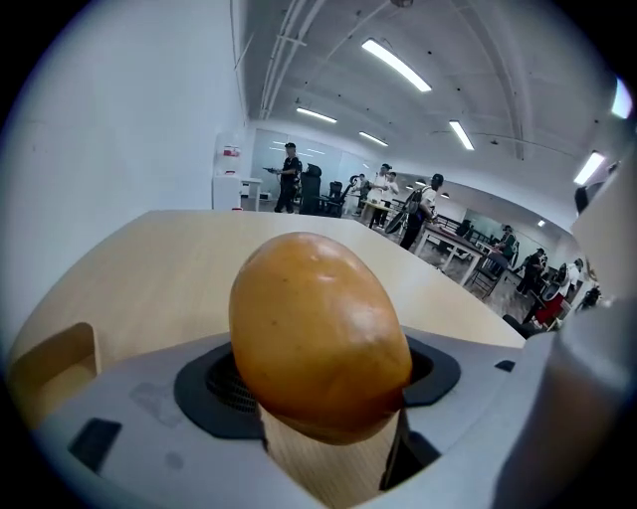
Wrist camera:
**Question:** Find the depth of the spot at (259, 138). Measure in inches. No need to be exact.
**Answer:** 143 inches

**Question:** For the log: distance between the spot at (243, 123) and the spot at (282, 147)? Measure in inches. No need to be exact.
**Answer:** 67 inches

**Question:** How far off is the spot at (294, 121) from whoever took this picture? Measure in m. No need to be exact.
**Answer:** 3.69 meters

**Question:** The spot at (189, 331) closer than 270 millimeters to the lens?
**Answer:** yep

